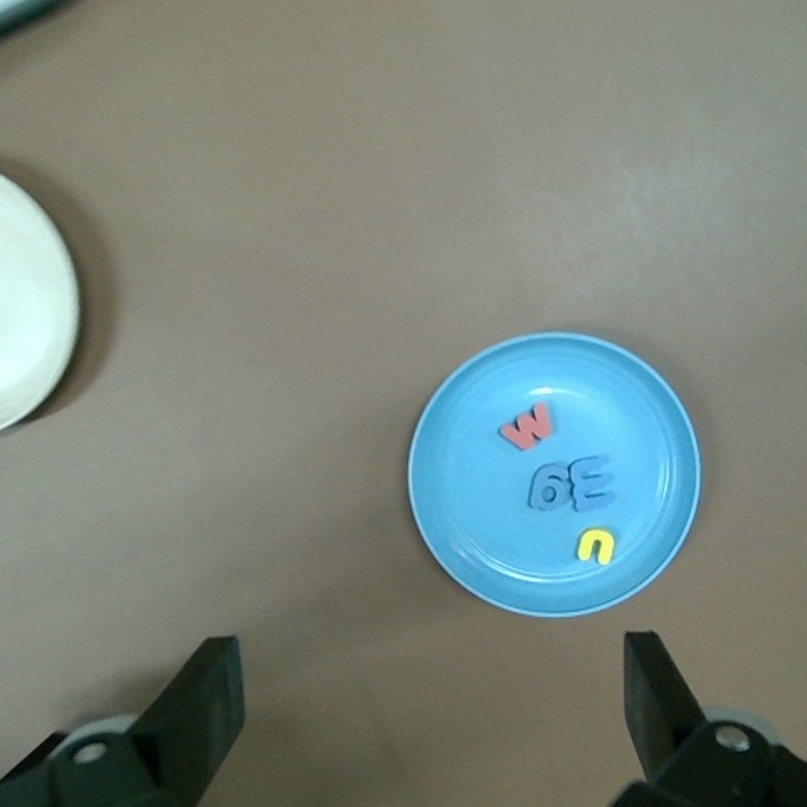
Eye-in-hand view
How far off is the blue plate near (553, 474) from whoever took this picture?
46.4 centimetres

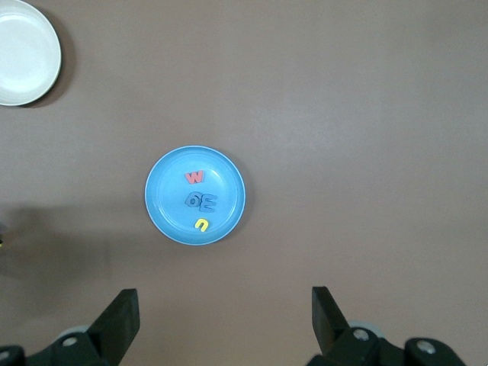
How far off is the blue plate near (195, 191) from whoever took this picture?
60.1 centimetres

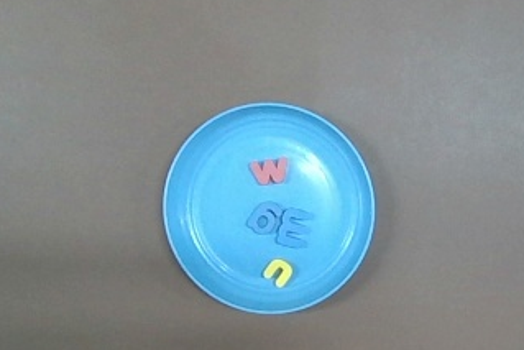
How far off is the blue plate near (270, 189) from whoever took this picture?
61.3 centimetres

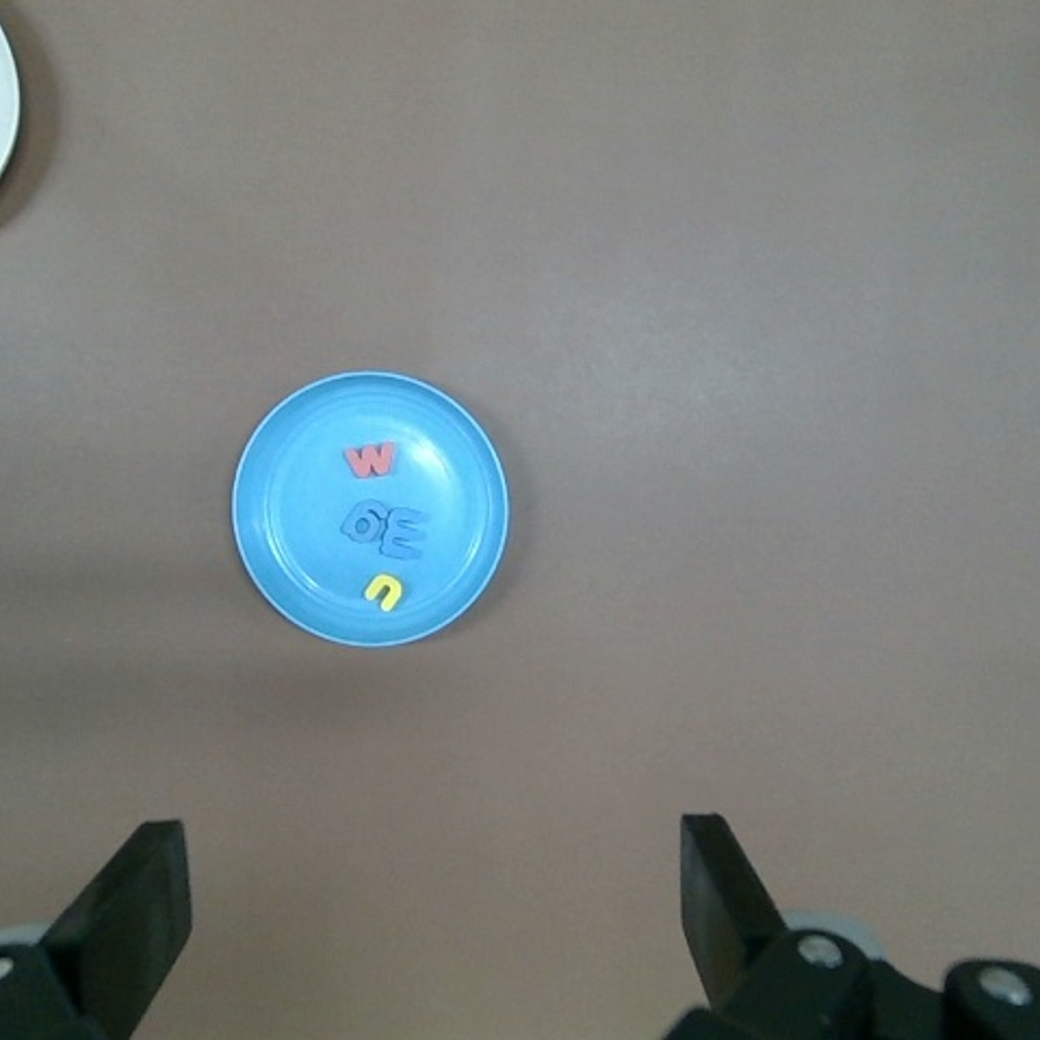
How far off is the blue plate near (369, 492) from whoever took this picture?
62.1 centimetres

